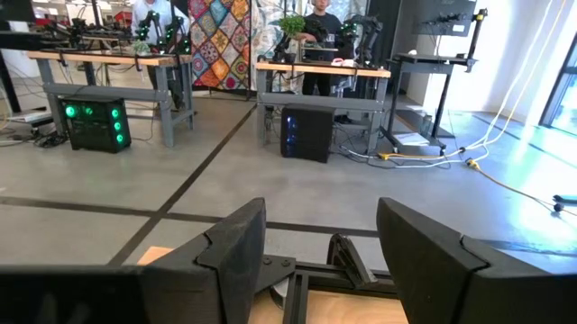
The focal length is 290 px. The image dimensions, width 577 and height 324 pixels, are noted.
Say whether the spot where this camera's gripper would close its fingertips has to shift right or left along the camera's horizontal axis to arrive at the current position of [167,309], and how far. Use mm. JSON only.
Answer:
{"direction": "left", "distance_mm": 30}

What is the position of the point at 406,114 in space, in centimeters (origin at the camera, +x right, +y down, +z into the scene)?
(168.2, -73.9, 426.6)

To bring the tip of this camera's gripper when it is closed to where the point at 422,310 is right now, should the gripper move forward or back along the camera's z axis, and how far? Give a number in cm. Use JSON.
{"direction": "back", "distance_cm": 3.4}

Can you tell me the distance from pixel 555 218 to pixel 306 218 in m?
1.883

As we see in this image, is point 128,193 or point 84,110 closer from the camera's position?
point 128,193

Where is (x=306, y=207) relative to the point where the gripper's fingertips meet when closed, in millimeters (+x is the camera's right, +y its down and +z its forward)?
(103, 288, 2007)

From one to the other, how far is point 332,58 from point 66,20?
2933 millimetres

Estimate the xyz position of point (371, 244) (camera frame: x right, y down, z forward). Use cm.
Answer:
(49.0, 48.3, 177.3)

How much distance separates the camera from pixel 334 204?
2175 millimetres

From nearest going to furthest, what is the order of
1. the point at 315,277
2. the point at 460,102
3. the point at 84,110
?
the point at 315,277
the point at 84,110
the point at 460,102

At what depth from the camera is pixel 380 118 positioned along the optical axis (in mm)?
2952

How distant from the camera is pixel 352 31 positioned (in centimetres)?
310.0

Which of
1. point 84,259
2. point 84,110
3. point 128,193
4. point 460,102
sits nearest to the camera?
point 84,259

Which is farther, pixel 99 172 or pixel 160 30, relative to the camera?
pixel 160 30

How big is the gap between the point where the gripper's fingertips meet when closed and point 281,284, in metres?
0.207

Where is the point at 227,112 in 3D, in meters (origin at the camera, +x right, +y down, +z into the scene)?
(-0.967, -0.792, 4.428)

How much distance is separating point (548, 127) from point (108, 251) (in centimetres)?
591.6

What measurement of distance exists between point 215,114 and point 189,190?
7.552 ft

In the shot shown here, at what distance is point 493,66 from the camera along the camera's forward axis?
462.9 centimetres

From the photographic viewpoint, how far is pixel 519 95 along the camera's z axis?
4.547 m

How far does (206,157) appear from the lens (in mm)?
2879

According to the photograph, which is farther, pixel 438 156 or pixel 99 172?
pixel 438 156

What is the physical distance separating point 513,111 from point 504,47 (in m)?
1.008

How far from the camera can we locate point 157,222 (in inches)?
73.55

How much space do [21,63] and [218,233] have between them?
15.779 feet

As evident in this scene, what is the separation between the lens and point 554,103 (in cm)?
438.1

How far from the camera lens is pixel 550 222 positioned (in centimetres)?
210.8
